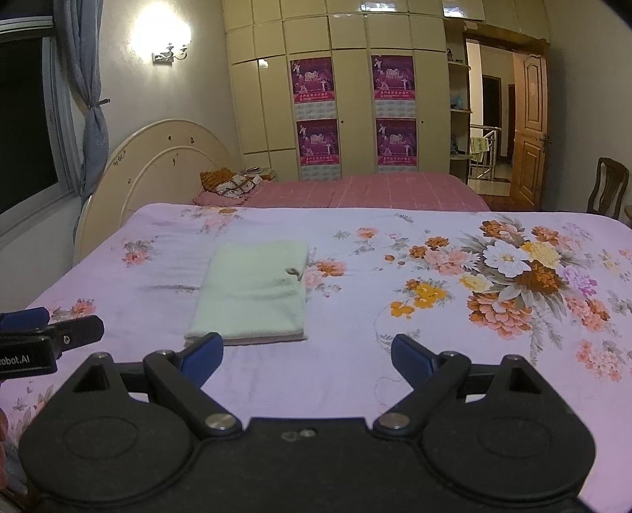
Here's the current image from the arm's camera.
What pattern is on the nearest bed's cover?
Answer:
It has a floral pattern with orange, yellow, pink and white flowers.
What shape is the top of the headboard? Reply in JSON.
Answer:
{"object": "headboard", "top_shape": "curved arch"}
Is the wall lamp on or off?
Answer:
On, glowing brightly
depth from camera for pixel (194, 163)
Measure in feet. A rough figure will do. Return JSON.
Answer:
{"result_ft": 6}
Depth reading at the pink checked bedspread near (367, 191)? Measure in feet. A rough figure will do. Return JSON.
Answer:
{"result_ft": 6}
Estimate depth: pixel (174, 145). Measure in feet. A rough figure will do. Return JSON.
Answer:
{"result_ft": 5}
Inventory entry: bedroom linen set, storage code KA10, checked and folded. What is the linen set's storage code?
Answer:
The linen set's storage code is KA10.
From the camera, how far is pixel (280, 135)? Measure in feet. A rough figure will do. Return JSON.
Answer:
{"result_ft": 9}
